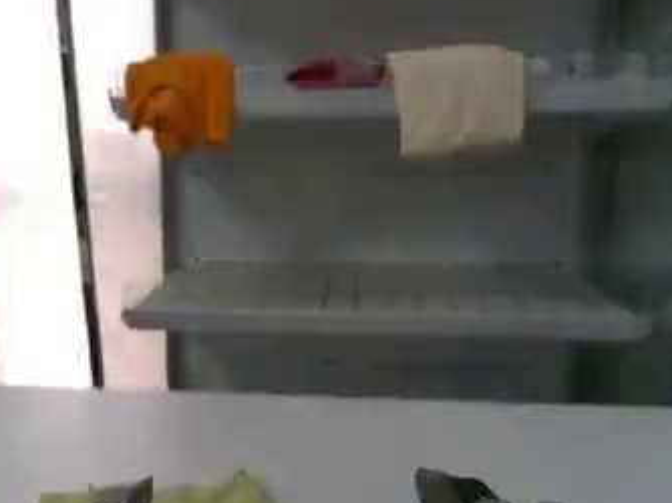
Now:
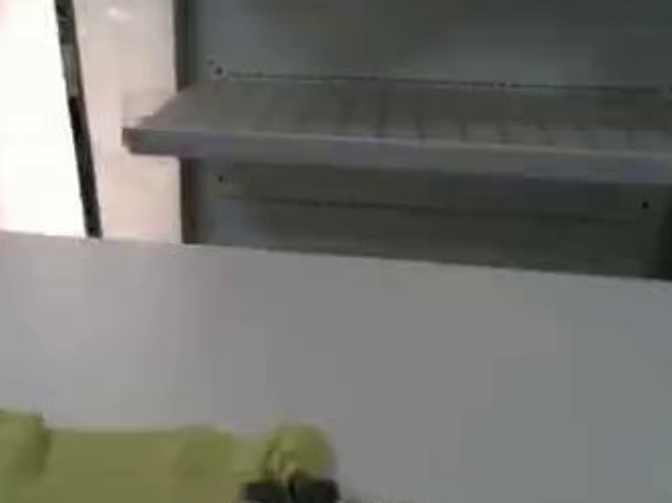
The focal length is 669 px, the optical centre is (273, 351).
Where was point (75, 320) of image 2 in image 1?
[108, 436]
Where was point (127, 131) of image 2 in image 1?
[126, 312]
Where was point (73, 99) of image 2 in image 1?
[86, 286]
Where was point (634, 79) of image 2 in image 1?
[526, 257]
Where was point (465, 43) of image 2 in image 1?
[392, 234]
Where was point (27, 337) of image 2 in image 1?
[80, 445]
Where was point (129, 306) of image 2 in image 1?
[141, 427]
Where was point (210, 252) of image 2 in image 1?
[191, 394]
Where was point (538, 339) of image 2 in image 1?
[389, 435]
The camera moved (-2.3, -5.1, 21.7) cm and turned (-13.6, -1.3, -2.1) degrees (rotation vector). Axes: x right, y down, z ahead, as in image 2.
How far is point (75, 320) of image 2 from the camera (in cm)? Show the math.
In image 1: (108, 436)
Lens distortion: small
Corrected for the turn = (108, 436) rotated by (13.6, 1.3, 2.1) degrees = (124, 271)
Disparity in x = 124 - 75 = 49 px
Pixels from centre = 124 - 273 = -149 px
Depth = (focal length × move right - pixels from centre × move ahead) / disparity = (669 × (-2.3) - (-149) × 21.7) / 49 = (-1538.7 - (-3233.3)) / 49 = 1694.6 / 49 = 34.6 cm
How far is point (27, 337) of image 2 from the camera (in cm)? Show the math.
In image 1: (80, 445)
Lens distortion: small
Corrected for the turn = (80, 445) rotated by (13.6, 1.3, 2.1) degrees = (97, 279)
Disparity in x = 97 - 27 = 70 px
Pixels from centre = 97 - 273 = -176 px
Depth = (focal length × move right - pixels from centre × move ahead) / disparity = (669 × (-2.3) - (-176) × 21.7) / 70 = (-1538.7 - (-3819.2)) / 70 = 2280.5 / 70 = 32.6 cm
